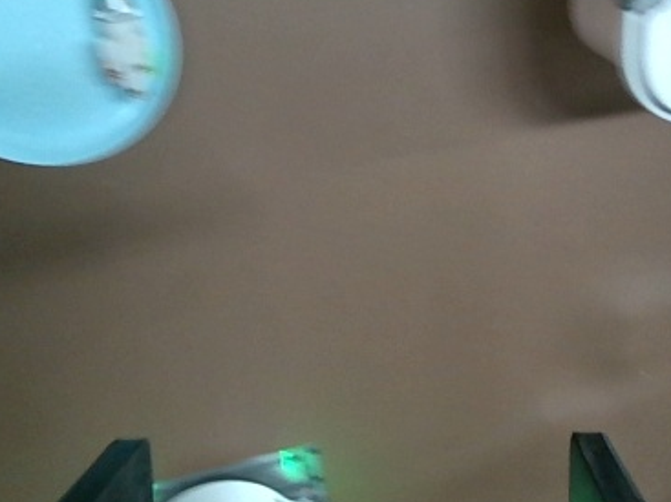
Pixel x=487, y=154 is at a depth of 62 centimeters.
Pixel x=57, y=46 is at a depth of 53 centimeters.
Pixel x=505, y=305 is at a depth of 70 centimeters.
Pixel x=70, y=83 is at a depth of 54 centimeters.
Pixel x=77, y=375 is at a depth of 66 centimeters.
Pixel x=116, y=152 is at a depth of 57 centimeters.
